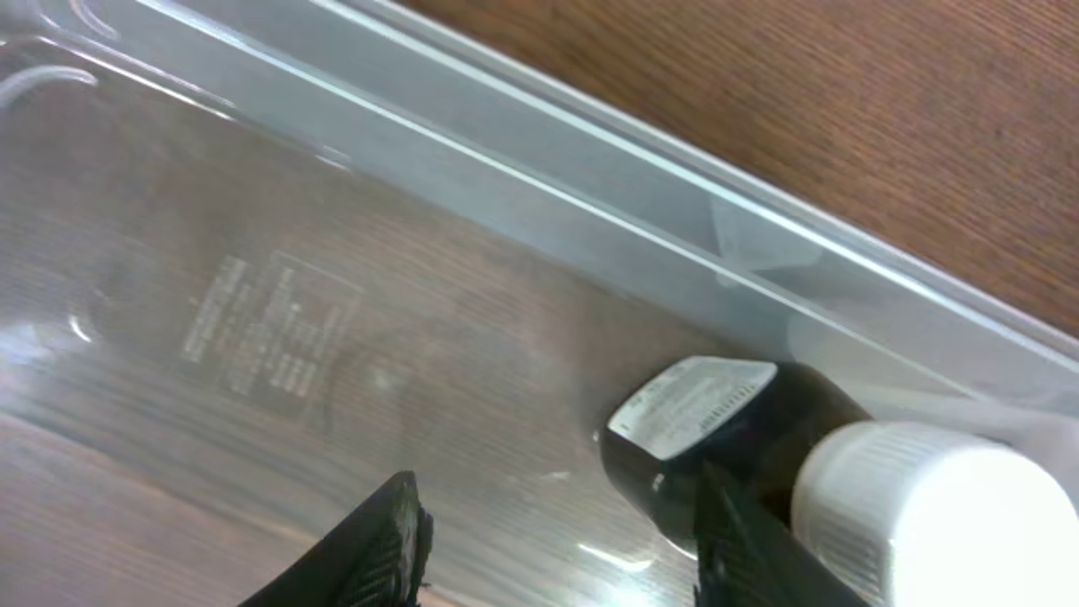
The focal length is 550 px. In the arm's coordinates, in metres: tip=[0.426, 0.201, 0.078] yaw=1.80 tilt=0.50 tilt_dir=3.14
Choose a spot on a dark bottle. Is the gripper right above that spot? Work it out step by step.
Dark bottle: at (732, 413)
Going straight down, the gripper lands at: (503, 422)
Error right in the picture ≈ 0.047 m
Error up in the picture ≈ 0.012 m
Picture right, in the arm's axes = (cos(yaw), sin(yaw)) = (cos(1.80), sin(1.80)) = (-0.227, 0.974)
Picture up, in the arm's axes = (-sin(yaw), cos(yaw)) = (-0.974, -0.227)
Move = error right × picture right + error up × picture up = 0.047 × (-0.227, 0.974) + 0.012 × (-0.974, -0.227) = (-0.022, 0.043) m
Target = tip + move = (0.426, 0.201) + (-0.022, 0.043) = (0.404, 0.244) m
Length of the move = √((-0.022)² + 0.043²) = 0.048 m
Lined up (within 0.02 m)? 0.048 ≥ 0.02, so no
